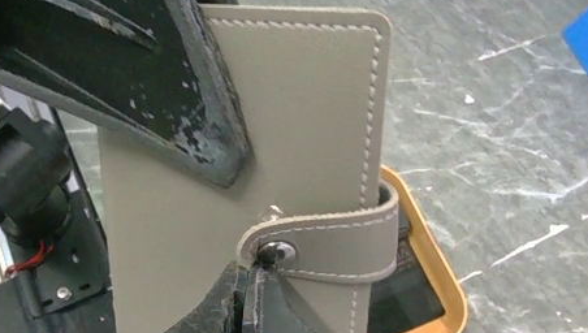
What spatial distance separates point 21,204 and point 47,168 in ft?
0.114

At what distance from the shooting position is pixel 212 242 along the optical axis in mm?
151

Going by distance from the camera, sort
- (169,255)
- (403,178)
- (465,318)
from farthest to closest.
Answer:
(403,178) → (465,318) → (169,255)

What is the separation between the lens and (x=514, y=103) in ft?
2.206

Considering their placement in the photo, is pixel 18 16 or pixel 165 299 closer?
pixel 18 16

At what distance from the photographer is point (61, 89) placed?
0.456 ft

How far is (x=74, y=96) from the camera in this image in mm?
139

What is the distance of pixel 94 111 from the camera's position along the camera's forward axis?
0.138 m

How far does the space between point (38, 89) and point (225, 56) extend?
4.7cm

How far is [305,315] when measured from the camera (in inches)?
5.78

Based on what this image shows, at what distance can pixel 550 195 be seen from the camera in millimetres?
610

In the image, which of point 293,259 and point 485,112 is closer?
point 293,259

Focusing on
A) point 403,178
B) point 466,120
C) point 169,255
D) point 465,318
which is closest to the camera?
point 169,255

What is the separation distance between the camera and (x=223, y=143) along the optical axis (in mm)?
135

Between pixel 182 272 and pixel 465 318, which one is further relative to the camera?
pixel 465 318

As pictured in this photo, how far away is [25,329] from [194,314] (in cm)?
45.8

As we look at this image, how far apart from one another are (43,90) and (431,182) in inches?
20.26

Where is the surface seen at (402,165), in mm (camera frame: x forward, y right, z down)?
(615, 116, 0)

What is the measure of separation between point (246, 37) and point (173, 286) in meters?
0.073

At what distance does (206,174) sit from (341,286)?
0.045 metres

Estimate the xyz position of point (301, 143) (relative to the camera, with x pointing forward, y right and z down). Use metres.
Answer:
(0.136, 0.002, -0.005)

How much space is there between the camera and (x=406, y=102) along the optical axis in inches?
26.08

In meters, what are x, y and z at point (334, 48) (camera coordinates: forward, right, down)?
(0.128, 0.009, -0.026)
